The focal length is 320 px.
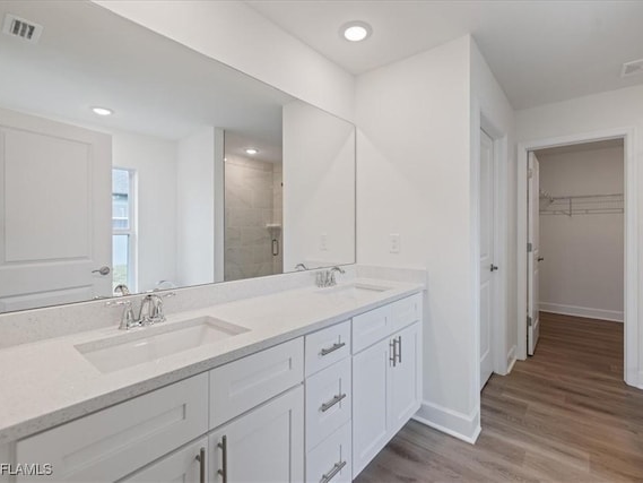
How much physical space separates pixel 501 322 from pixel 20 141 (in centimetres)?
310

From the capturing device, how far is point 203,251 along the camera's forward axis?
1599 mm

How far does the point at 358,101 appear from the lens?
2378 millimetres

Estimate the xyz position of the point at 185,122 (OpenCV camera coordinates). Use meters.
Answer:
(-0.64, -0.56, 1.55)

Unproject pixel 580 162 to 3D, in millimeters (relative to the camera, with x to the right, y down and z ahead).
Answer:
(3575, -1090, 4281)

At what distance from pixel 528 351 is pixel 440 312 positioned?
1737 millimetres

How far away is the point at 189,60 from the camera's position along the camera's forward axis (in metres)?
1.48

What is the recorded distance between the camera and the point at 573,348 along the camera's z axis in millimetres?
3198

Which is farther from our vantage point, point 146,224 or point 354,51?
point 354,51

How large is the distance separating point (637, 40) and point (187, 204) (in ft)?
9.14

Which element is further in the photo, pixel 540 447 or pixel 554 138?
pixel 554 138

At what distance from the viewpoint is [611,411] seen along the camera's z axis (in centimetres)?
210

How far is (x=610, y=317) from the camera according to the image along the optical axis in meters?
4.07

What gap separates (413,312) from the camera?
1913mm

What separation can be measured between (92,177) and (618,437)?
3.02 m

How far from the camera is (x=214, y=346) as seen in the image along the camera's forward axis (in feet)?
3.25

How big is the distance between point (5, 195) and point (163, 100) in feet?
2.27

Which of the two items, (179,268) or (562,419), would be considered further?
(562,419)

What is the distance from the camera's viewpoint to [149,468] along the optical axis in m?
0.82

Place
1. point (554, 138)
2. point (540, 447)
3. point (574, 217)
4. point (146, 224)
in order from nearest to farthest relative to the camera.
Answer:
point (146, 224)
point (540, 447)
point (554, 138)
point (574, 217)

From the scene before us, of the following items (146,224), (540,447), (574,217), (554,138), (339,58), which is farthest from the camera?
(574,217)

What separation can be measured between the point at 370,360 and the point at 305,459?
51 centimetres

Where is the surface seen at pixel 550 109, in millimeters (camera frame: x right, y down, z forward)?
(2104, -1210, 2853)
